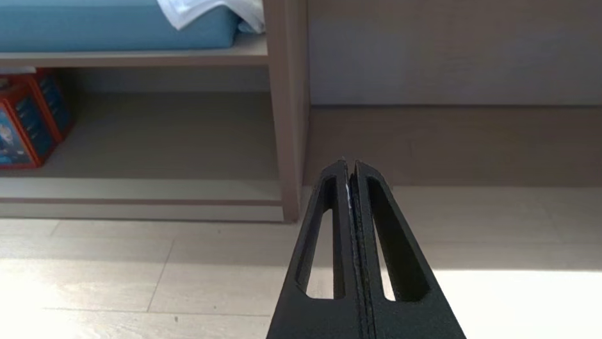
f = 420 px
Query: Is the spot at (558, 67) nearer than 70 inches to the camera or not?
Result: Yes.
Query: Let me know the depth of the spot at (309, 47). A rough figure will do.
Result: Its depth is about 50 inches.
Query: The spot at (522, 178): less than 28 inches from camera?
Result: No.
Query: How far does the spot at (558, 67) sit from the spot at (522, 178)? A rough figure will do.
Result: Around 16 inches, point to point.
